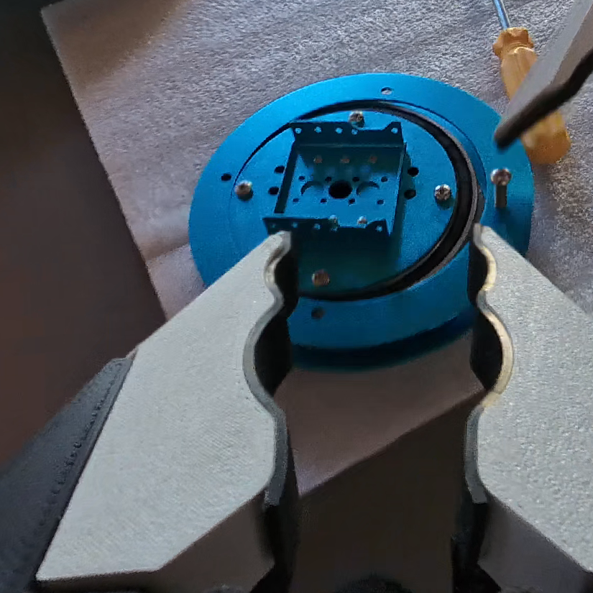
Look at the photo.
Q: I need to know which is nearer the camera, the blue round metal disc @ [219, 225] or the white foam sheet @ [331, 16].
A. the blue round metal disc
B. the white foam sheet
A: A
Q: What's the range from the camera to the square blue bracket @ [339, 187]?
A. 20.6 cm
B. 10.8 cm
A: A
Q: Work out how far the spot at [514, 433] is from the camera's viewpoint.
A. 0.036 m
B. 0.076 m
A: B
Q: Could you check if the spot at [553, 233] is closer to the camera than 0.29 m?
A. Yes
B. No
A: A
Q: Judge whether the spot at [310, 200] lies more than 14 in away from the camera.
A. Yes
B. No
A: B
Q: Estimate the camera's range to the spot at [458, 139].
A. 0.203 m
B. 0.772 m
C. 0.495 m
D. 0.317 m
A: A
